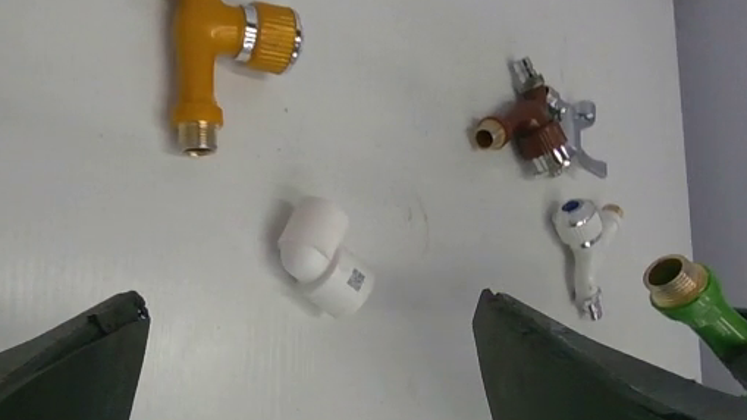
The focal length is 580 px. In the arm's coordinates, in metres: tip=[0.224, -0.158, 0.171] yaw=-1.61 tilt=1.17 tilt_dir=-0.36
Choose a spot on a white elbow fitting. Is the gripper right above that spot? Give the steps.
White elbow fitting: at (335, 281)
Where the gripper would land: (114, 322)
Error right in the picture ≈ 0.110 m
Error up in the picture ≈ 0.023 m
Picture right, in the arm's axes = (cos(yaw), sin(yaw)) = (cos(-1.61), sin(-1.61)) = (-0.039, -0.999)
Picture up, in the arm's axes = (-sin(yaw), cos(yaw)) = (0.999, -0.039)
Move = error right × picture right + error up × picture up = 0.110 × (-0.039, -0.999) + 0.023 × (0.999, -0.039) = (0.019, -0.111) m
New position = tip + move = (0.224, -0.158) + (0.019, -0.111) = (0.243, -0.269) m
Length of the move = √(0.019² + (-0.111)²) = 0.113 m
Lined up (within 0.02 m)? 0.113 ≥ 0.02, so no
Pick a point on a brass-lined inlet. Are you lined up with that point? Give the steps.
Brass-lined inlet: at (674, 281)
Where the gripper would land: (114, 322)
Error right in the picture ≈ 0.188 m
Error up in the picture ≈ 0.016 m
Picture right, in the arm's axes = (cos(yaw), sin(yaw)) = (cos(-1.61), sin(-1.61)) = (-0.039, -0.999)
Picture up, in the arm's axes = (-sin(yaw), cos(yaw)) = (0.999, -0.039)
Move = error right × picture right + error up × picture up = 0.188 × (-0.039, -0.999) + 0.016 × (0.999, -0.039) = (0.009, -0.188) m
New position = tip + move = (0.224, -0.158) + (0.009, -0.188) = (0.233, -0.346) m
Length of the move = √(0.009² + (-0.188)²) = 0.188 m
Lined up (within 0.02 m)? 0.188 ≥ 0.02, so no
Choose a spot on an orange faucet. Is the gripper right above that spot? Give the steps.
Orange faucet: at (257, 33)
Where the gripper would land: (114, 322)
Error right in the picture ≈ 0.057 m
Error up in the picture ≈ 0.154 m
Picture right, in the arm's axes = (cos(yaw), sin(yaw)) = (cos(-1.61), sin(-1.61)) = (-0.039, -0.999)
Picture up, in the arm's axes = (-sin(yaw), cos(yaw)) = (0.999, -0.039)
Move = error right × picture right + error up × picture up = 0.057 × (-0.039, -0.999) + 0.154 × (0.999, -0.039) = (0.152, -0.063) m
New position = tip + move = (0.224, -0.158) + (0.152, -0.063) = (0.376, -0.221) m
Length of the move = √(0.152² + (-0.063)²) = 0.165 m
Lined up (within 0.02 m)? 0.165 ≥ 0.02, so no
